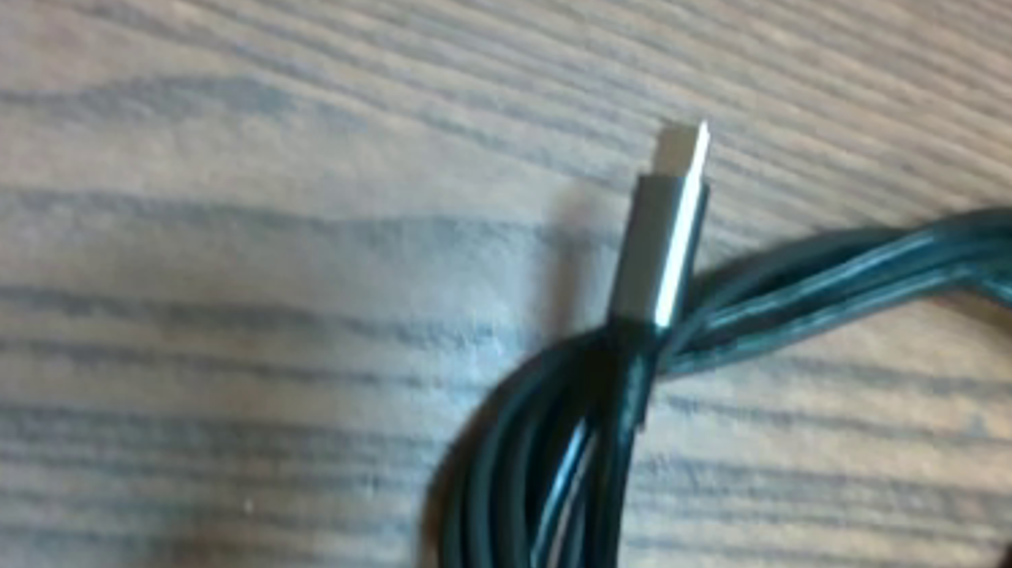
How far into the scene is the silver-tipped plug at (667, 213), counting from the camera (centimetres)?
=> 12.3cm
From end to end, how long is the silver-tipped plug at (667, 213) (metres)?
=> 0.029m
